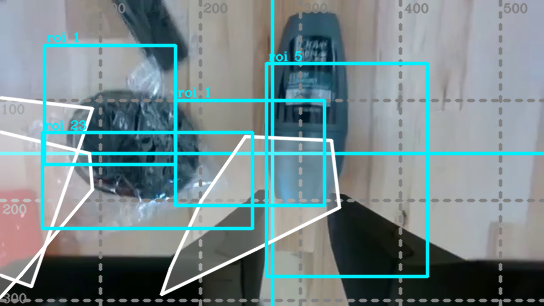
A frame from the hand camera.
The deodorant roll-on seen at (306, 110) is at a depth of 14.1 cm.
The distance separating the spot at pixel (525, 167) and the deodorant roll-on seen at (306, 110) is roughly 14.5 cm.
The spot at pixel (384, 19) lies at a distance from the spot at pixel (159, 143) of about 16.6 cm.
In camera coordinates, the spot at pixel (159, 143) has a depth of 18.9 cm.
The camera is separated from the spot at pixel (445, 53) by 16.6 cm.
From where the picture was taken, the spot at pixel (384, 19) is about 16.8 cm away.
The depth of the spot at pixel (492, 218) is 17.4 cm.
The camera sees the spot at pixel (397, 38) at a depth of 16.8 cm.
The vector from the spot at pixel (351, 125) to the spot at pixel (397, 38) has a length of 5.9 cm.
